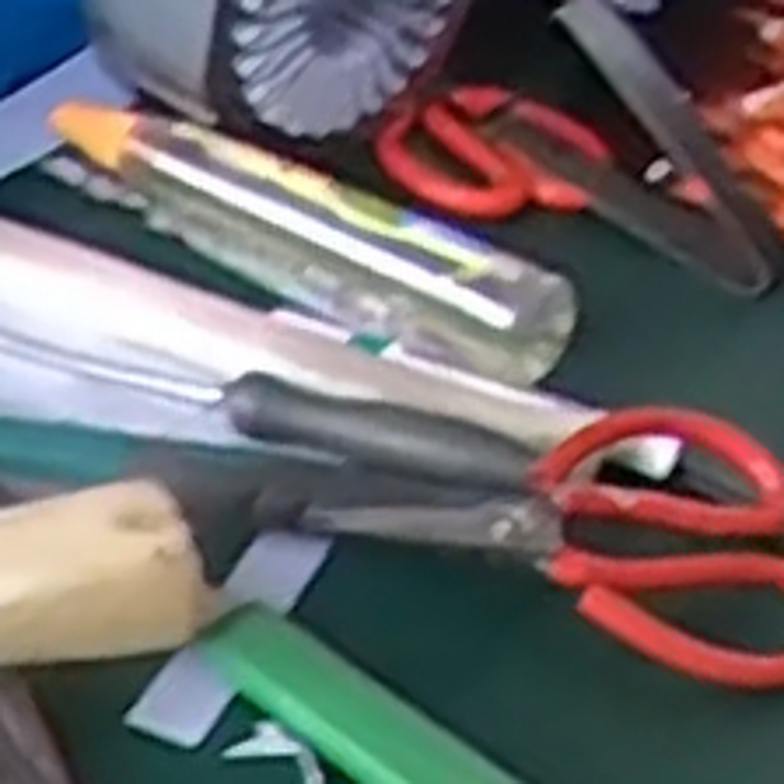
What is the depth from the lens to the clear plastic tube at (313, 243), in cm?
75.4
